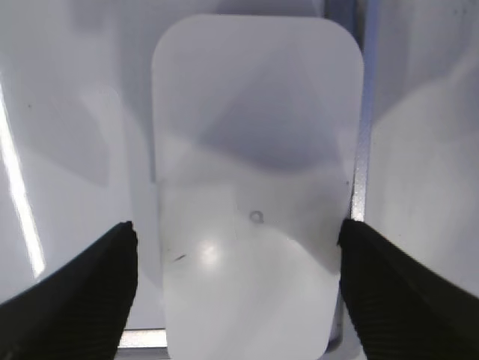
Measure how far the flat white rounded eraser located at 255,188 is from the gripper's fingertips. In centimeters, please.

About 1.9 centimeters.

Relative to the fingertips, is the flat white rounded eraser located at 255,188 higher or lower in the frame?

Higher.

